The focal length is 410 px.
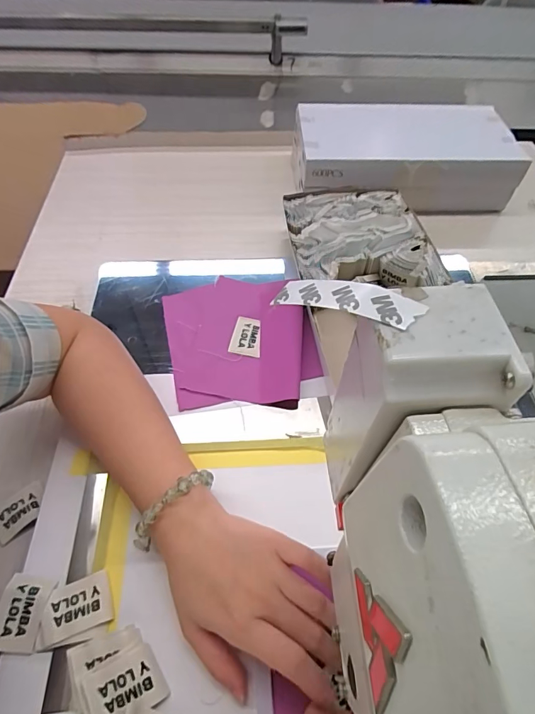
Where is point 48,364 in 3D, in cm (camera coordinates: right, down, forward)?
(-17.8, 0.6, 33.2)

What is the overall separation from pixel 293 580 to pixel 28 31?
1.20 meters

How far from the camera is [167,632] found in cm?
29.6

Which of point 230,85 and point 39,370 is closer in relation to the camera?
point 39,370

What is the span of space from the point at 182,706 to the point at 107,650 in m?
0.06

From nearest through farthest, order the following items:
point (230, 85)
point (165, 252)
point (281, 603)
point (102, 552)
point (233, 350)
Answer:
point (281, 603)
point (102, 552)
point (233, 350)
point (165, 252)
point (230, 85)

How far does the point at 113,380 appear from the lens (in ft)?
1.11

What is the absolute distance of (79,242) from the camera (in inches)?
21.95

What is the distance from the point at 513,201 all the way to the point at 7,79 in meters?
1.09

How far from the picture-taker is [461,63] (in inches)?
39.32

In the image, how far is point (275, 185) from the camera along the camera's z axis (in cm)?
63.7

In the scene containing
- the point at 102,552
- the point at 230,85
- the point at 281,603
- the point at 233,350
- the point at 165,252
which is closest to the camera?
the point at 281,603

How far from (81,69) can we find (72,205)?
56.7 cm

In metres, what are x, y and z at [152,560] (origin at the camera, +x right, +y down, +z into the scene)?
(-0.090, 0.159, 0.320)

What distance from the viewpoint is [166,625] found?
298 mm

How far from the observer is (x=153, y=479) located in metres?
0.32

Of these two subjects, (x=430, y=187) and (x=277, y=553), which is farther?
(x=430, y=187)

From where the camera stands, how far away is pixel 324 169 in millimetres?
554

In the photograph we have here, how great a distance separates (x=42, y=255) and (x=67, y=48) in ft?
2.25

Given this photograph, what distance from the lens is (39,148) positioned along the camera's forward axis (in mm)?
778

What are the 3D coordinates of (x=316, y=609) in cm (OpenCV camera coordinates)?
(3.2, 16.5, 26.8)

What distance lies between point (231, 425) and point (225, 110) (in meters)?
0.85

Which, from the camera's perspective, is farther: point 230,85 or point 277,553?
point 230,85
